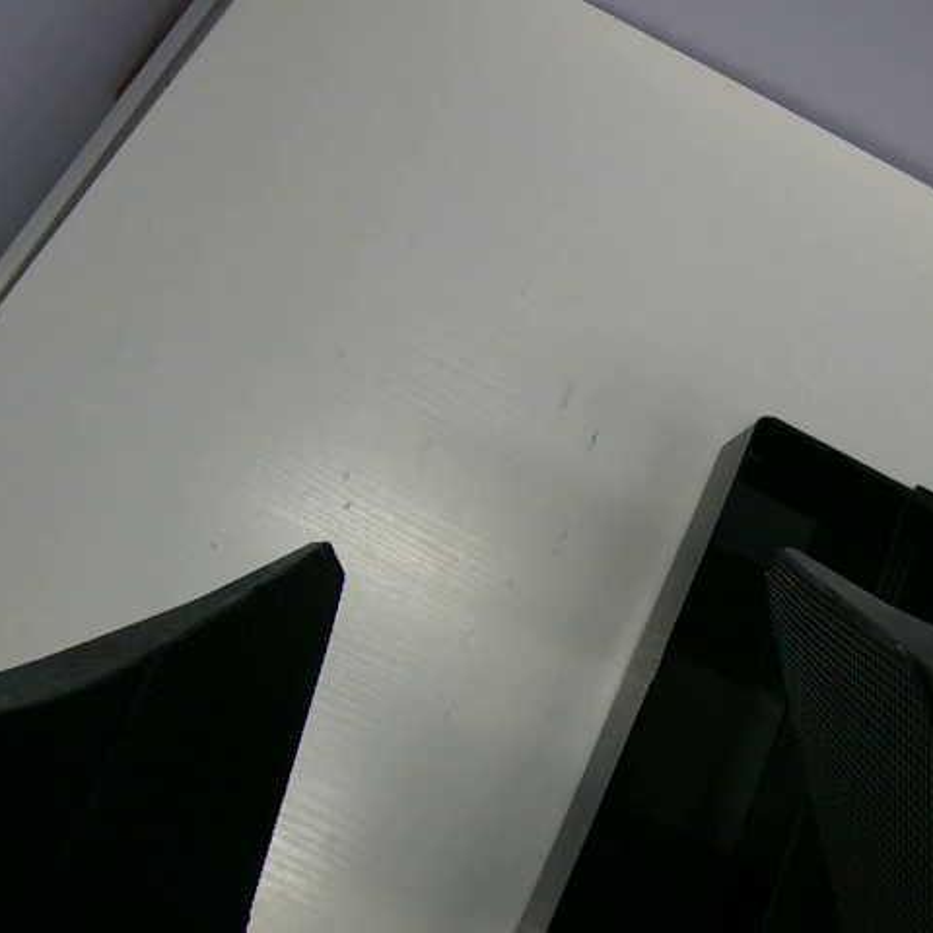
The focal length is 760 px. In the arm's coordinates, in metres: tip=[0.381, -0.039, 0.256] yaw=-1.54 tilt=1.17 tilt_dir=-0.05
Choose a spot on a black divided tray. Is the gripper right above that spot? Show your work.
Black divided tray: pixel (702, 840)
Spot straight below the gripper: (477, 637)
Error right in the image ≈ 0.114 m
Error up in the image ≈ -0.096 m
Image right, in the arm's axes = (cos(yaw), sin(yaw)) = (cos(-1.54), sin(-1.54)) = (0.031, -1.000)
Image up, in the arm's axes = (-sin(yaw), cos(yaw)) = (1.000, 0.031)
Move = error right × image right + error up × image up = 0.114 × (0.031, -1.000) + (-0.096) × (1.000, 0.031) = (-0.092, -0.117) m
New position = tip + move = (0.381, -0.039) + (-0.092, -0.117) = (0.289, -0.156) m
Distance to move = √((-0.092)² + (-0.117)²) = 0.149 m
Lined up (within 0.02 m)? 0.149 ≥ 0.02, so no
